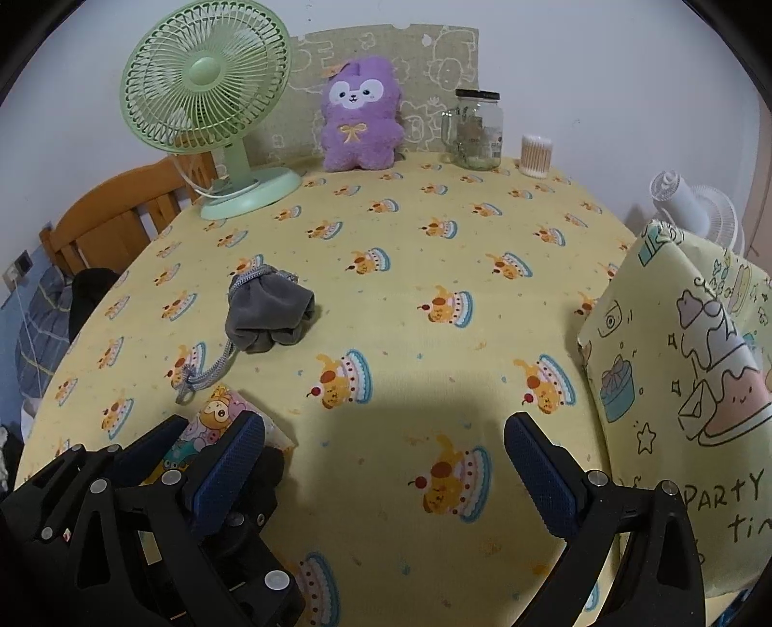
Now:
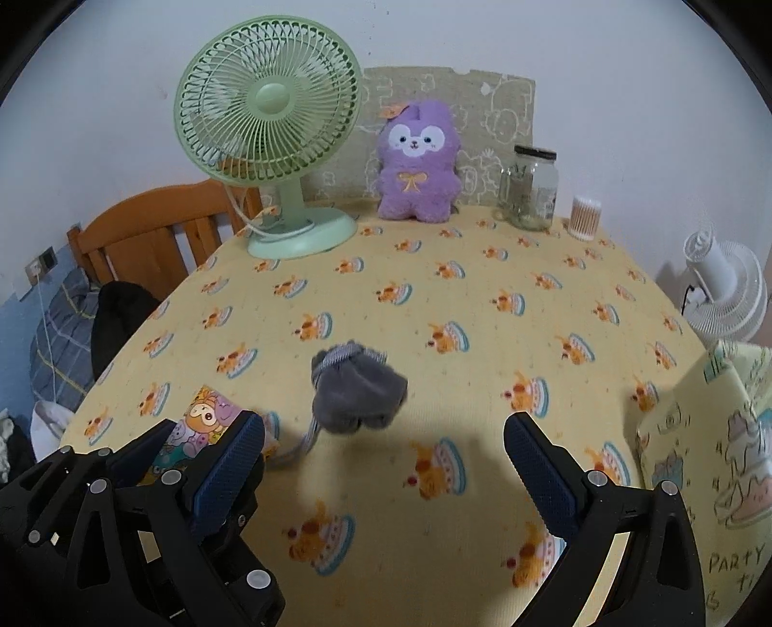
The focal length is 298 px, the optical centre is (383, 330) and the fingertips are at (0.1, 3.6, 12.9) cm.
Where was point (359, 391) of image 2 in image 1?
[264, 304]
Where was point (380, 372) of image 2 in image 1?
[288, 288]
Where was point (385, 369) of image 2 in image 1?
[292, 285]
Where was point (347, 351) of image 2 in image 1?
[257, 272]
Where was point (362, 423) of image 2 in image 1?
[275, 342]
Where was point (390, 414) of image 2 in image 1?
[298, 327]
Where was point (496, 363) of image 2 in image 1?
[416, 279]
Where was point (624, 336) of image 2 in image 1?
[570, 257]
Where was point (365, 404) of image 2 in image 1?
[271, 318]
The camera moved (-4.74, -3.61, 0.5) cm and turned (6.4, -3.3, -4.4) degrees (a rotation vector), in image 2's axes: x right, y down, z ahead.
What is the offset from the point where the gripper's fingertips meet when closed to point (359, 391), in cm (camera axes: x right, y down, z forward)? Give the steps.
Match in image 1: (264, 304)
Lens distortion: too large to triangulate
Estimated depth ~ 16.6 cm
Right of the camera = (x - centre x) * depth / focal length = (359 - 383) * 16.6 / 298 = -1.3 cm
Down from the camera = (y - centre y) * depth / focal length = (391 - 330) * 16.6 / 298 = 3.4 cm
Offset = (right, down, depth) - fingertips = (-1.3, 3.4, 16.6) - (0.1, 3.6, 12.9) = (-1.4, -0.2, 3.7) cm
Is that point where the fingertips would close? no
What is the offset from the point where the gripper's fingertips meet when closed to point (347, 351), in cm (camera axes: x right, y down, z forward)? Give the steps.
Match in image 1: (257, 272)
Lens distortion: too large to triangulate
Estimated depth ~ 18.2 cm
Right of the camera = (x - centre x) * depth / focal length = (347 - 383) * 18.2 / 298 = -2.2 cm
Down from the camera = (y - centre y) * depth / focal length = (351 - 330) * 18.2 / 298 = 1.3 cm
Offset = (right, down, depth) - fingertips = (-2.2, 1.3, 18.2) - (0.1, 3.6, 12.9) = (-2.3, -2.3, 5.3) cm
Is that point where the fingertips would close? no
